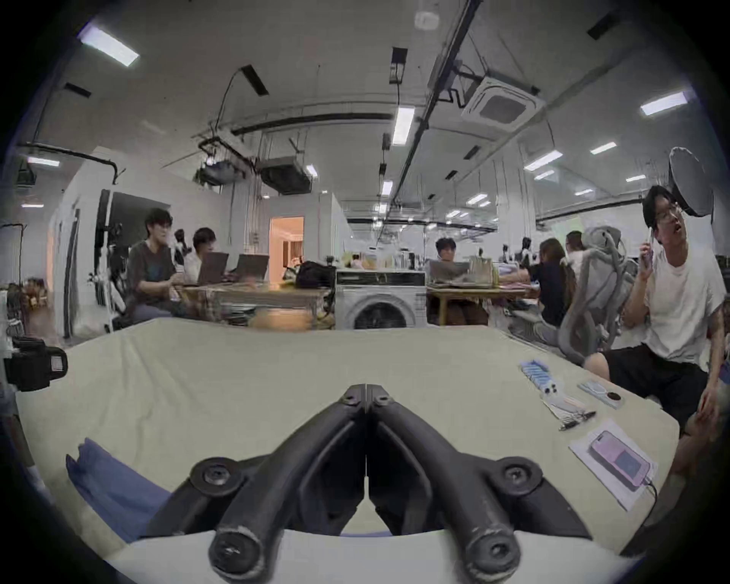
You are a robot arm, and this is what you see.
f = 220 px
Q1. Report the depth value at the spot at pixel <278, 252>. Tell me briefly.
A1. Its depth is about 20.5 feet.

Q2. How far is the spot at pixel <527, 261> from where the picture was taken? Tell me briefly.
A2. It's 10.6 feet away.

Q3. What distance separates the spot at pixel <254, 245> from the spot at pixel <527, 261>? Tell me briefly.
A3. Approximately 22.5 feet.

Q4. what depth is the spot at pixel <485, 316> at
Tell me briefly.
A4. The camera is 5.4 feet from the spot at pixel <485, 316>.

